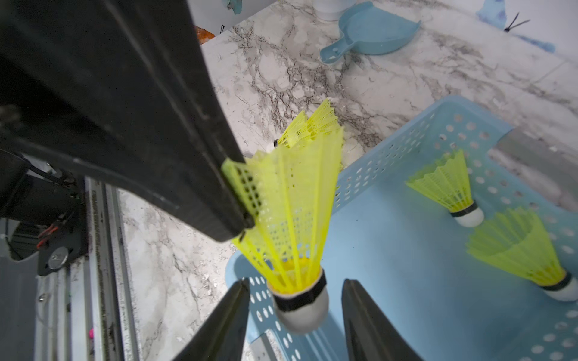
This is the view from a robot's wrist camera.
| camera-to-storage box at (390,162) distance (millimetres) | 255 |
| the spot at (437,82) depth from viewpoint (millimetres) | 327 |
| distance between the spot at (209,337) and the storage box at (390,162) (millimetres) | 255 |
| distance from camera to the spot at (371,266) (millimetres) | 236 |
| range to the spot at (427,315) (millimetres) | 210 |
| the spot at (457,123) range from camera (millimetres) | 222 |
